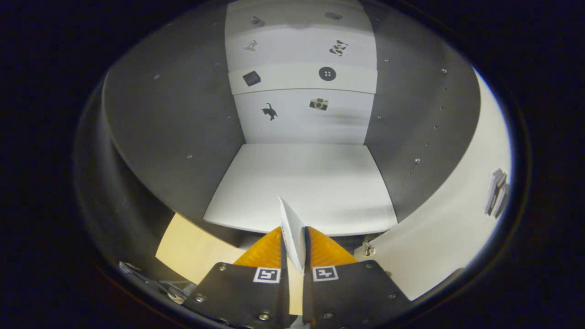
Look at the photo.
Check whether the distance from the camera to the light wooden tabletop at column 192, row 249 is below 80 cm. Yes.
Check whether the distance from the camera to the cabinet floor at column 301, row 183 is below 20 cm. No.
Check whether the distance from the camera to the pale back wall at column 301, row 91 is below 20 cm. No.
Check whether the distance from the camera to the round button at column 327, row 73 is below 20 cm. No.
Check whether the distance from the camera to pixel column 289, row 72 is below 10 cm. No.
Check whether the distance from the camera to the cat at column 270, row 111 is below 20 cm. No.
